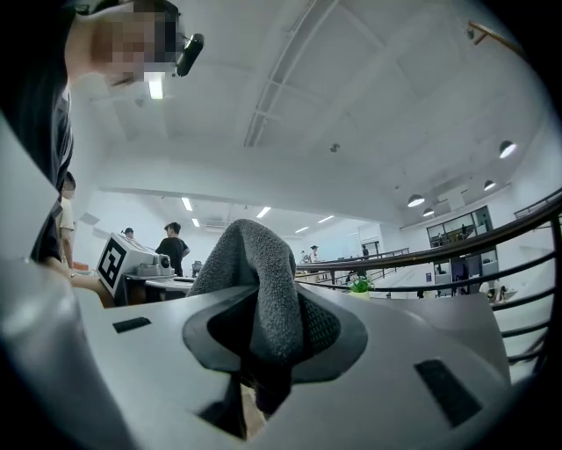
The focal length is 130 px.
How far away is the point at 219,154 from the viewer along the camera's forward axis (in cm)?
237.8

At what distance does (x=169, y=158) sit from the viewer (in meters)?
1.961

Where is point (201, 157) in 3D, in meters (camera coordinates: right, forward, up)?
(-1.469, 2.229, 1.216)

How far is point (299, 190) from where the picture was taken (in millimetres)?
2948

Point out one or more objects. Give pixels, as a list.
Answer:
- cloth [260, 264]

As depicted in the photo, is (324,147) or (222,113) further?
(324,147)

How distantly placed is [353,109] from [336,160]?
1422 millimetres

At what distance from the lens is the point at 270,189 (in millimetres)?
2687

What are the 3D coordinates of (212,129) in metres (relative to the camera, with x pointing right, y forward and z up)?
(-1.307, 2.195, 1.819)

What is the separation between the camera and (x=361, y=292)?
712mm

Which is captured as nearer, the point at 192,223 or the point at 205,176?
the point at 205,176

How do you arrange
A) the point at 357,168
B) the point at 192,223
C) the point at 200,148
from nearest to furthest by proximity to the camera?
the point at 200,148 → the point at 357,168 → the point at 192,223

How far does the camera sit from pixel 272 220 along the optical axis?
5405 mm

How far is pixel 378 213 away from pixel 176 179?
5.789m

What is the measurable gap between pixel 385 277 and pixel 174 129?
23.734 ft

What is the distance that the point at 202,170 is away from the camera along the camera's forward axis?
2191 mm

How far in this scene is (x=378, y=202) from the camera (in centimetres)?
412.7

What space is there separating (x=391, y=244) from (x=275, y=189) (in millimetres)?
5543
